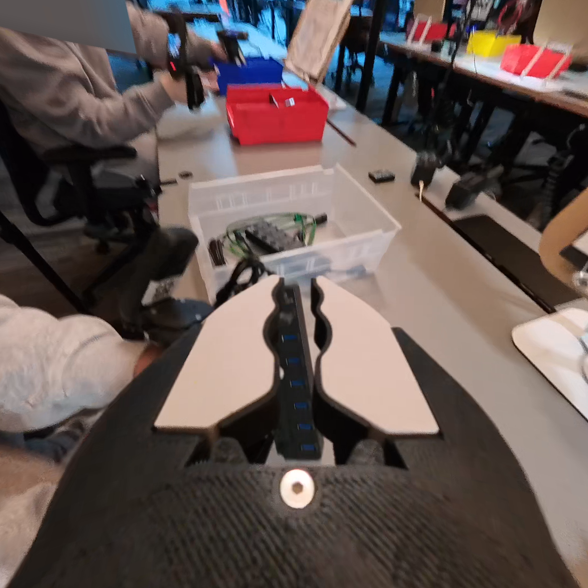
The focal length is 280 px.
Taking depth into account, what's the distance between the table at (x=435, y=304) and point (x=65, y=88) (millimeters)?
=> 1001 mm
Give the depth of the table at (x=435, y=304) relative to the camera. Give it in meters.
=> 0.450 m
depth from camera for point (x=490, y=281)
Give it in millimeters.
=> 488 mm
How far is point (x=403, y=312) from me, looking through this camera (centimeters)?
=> 43.8 cm
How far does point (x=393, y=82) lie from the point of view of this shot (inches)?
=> 108.2 in
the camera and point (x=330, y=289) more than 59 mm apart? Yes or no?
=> Yes
